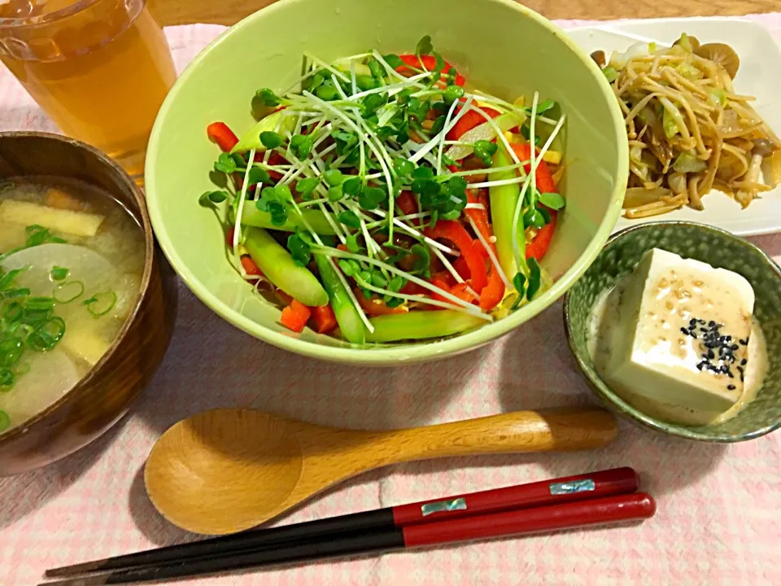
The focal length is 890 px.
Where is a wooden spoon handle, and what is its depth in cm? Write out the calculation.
Position in the image: (502, 435)
Edges: (375, 448), (614, 424)
Size in the image = sqrt((614 - 375)^2 + (448 - 424)^2) = 240 px
Real size: about 9.0 cm
Distance = focal length * real size / size in the image = 890 * 9.0 / 240 = 33.4 cm
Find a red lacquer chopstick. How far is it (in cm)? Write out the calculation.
Position in the image: (380, 521)
Edges: (46, 574), (636, 476)
Size in the image = sqrt((636 - 46)^2 + (574 - 476)^2) = 598 px
Real size: about 21.6 cm
Distance = focal length * real size / size in the image = 890 * 21.6 / 598 = 32.1 cm
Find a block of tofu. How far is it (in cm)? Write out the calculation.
Position in the image: (681, 333)
Edges: (674, 255), (691, 409)
Size in the image = sqrt((691 - 674)^2 + (409 - 255)^2) = 155 px
Real size: about 5.8 cm
Distance = focal length * real size / size in the image = 890 * 5.8 / 155 = 33.3 cm
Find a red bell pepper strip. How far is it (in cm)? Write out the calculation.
Position in the image: (487, 233)
Edges: (477, 194), (494, 307)
Size in the image = sqrt((494 - 477)^2 + (307 - 194)^2) = 114 px
Real size: about 4.0 cm
Distance = focal length * real size / size in the image = 890 * 4.0 / 114 = 31.2 cm
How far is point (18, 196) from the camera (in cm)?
35.2
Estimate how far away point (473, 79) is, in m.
0.357
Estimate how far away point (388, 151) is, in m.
0.325
